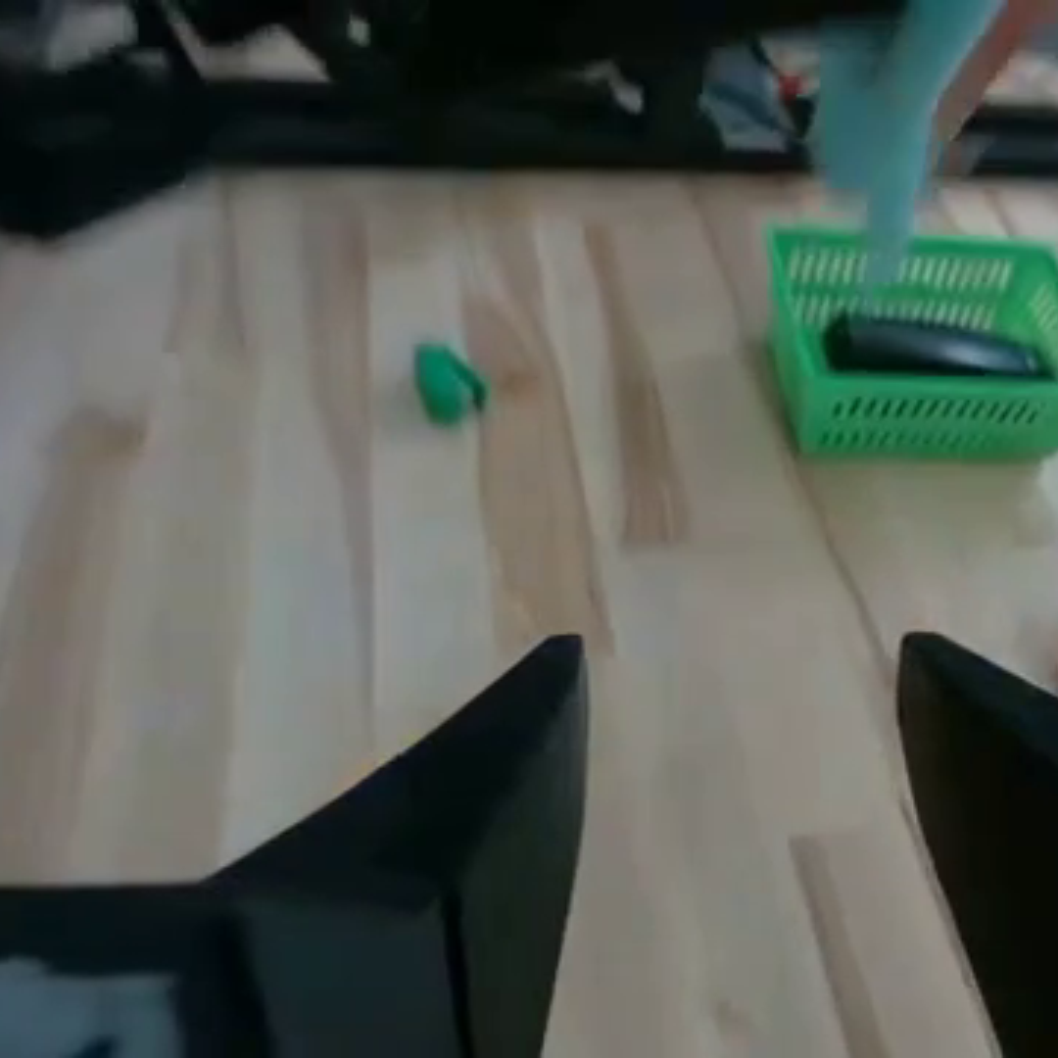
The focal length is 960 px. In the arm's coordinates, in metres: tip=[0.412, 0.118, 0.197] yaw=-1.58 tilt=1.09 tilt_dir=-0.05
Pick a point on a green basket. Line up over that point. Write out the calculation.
Green basket: pixel (1033, 398)
Spot straight below the gripper: below the picture
Error right in the picture ≈ 0.156 m
Error up in the picture ≈ 0.253 m
Picture right, in the arm's axes = (cos(yaw), sin(yaw)) = (cos(-1.58), sin(-1.58)) = (-0.009, -1.000)
Picture up, in the arm's axes = (-sin(yaw), cos(yaw)) = (1.000, -0.009)
Move = error right · picture right + error up · picture up = 0.156 · (-0.009, -1.000) + 0.253 · (1.000, -0.009) = (0.252, -0.158) m
Goal = tip + move = (0.412, 0.118) + (0.252, -0.158) = (0.664, -0.040) m
Length of the move = √(0.252² + (-0.158)²) = 0.297 m
Lined up before moving (within 0.02 m)? 0.297 ≥ 0.02, so no
